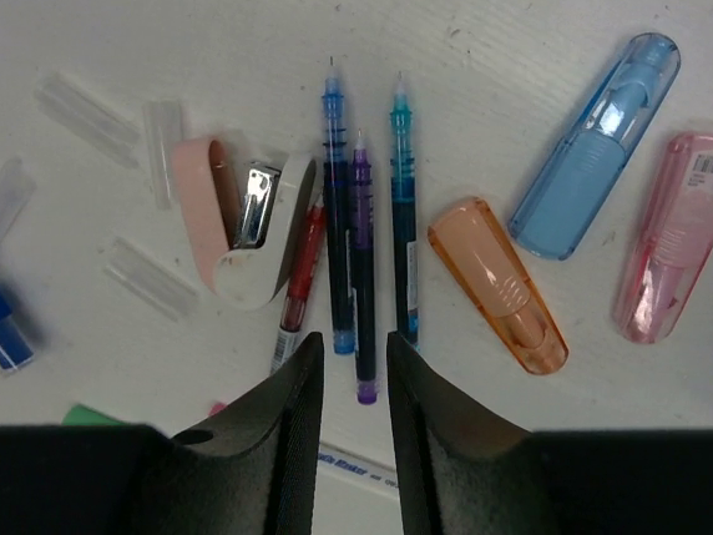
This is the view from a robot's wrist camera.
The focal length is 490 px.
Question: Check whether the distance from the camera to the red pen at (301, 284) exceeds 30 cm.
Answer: no

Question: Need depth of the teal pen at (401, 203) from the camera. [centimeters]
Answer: 19.4

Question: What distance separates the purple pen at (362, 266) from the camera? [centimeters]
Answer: 20.5

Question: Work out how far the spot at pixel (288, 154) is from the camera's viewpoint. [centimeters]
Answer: 19.9

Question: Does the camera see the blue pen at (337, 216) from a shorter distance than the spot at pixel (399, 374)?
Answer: no

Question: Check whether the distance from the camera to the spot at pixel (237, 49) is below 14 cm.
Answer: no

